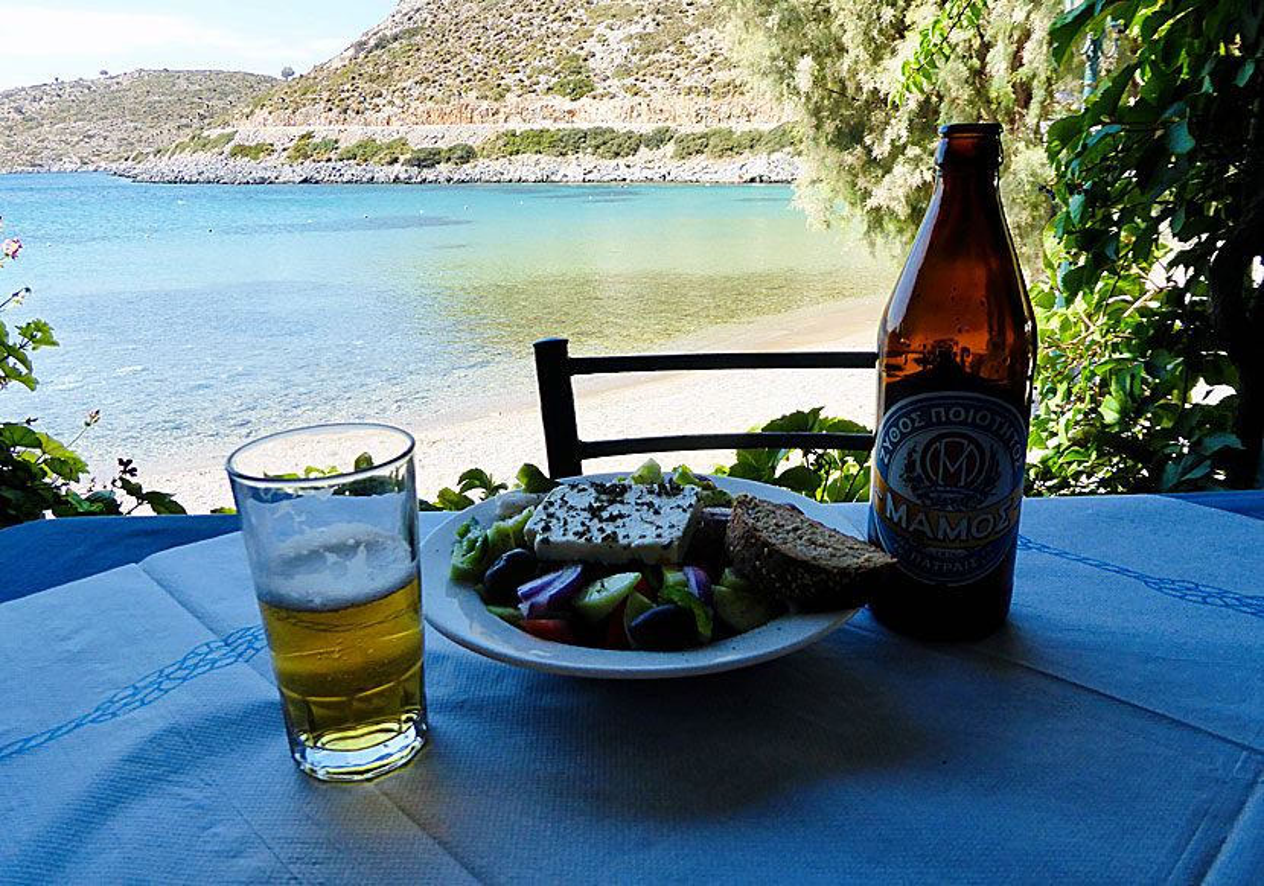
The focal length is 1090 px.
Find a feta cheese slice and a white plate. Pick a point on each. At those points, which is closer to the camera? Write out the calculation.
Feta cheese slice: pixel (614, 522), depth ≈ 56.0 cm
White plate: pixel (608, 662), depth ≈ 47.5 cm
Depths: 47.5 < 56.0
Closer: white plate
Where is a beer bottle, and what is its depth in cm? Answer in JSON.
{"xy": [952, 407], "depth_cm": 50.2}
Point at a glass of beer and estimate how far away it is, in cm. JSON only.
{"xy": [337, 589], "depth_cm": 44.7}
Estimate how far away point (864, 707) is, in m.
0.503
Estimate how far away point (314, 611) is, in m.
0.445
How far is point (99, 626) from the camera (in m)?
0.603
